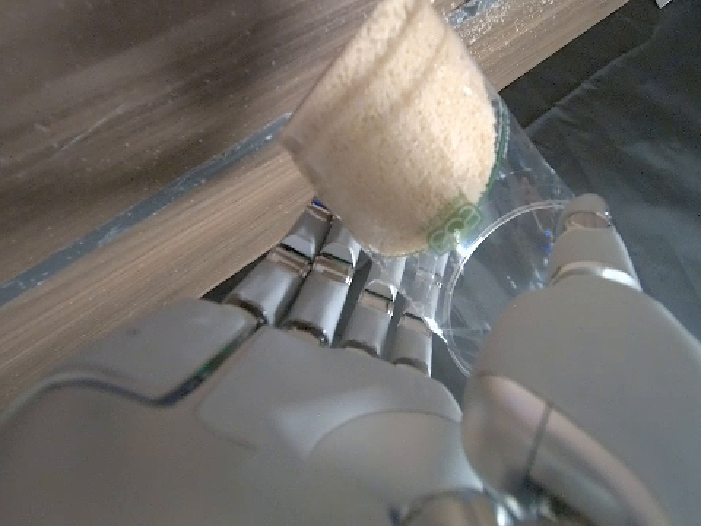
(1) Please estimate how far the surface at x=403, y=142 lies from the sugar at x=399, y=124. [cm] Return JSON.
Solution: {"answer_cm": 0.4}
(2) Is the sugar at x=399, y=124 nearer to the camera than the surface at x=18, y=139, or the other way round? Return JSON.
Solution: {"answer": "sugar at x=399, y=124"}
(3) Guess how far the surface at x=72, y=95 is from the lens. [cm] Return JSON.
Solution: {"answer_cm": 12.1}
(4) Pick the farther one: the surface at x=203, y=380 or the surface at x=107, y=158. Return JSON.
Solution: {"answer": "surface at x=107, y=158"}
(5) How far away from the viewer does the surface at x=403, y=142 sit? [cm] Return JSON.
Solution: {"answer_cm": 8.7}
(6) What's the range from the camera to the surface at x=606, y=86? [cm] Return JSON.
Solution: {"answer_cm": 55.1}
